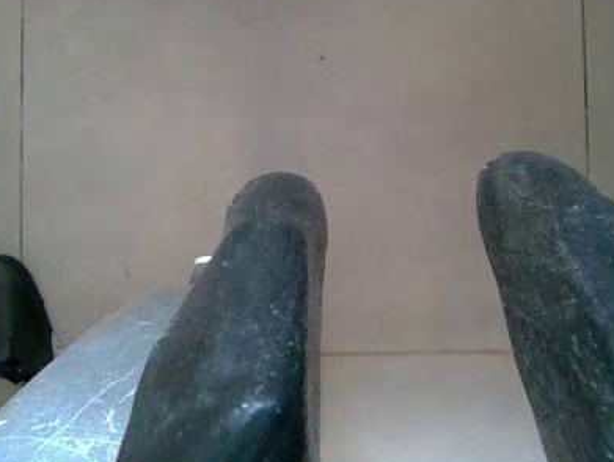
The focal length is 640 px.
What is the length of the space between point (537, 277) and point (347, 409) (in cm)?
62.2

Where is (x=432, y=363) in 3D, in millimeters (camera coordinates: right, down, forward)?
(128, 134, 661)

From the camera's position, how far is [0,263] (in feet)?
2.205

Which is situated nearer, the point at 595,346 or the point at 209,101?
the point at 595,346

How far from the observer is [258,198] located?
0.280 ft

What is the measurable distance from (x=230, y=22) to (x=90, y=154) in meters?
0.197

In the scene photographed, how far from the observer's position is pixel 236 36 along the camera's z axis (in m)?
0.641

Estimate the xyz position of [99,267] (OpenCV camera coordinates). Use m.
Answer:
(-0.211, 0.036, 0.665)

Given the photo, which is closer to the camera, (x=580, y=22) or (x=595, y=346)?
(x=595, y=346)

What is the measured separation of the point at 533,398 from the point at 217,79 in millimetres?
602

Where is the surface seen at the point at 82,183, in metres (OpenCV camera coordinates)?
(-0.231, -0.050, 0.665)

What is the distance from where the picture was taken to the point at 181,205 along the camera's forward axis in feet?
2.166

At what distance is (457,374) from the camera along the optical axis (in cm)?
66.0

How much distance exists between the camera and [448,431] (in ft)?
2.174

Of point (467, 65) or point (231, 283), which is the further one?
point (467, 65)

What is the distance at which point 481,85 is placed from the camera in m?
0.639

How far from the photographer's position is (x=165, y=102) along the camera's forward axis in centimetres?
64.8

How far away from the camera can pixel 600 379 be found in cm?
6.0

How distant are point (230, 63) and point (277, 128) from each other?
0.267 feet

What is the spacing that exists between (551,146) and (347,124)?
212 mm

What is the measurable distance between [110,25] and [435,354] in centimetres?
47.2
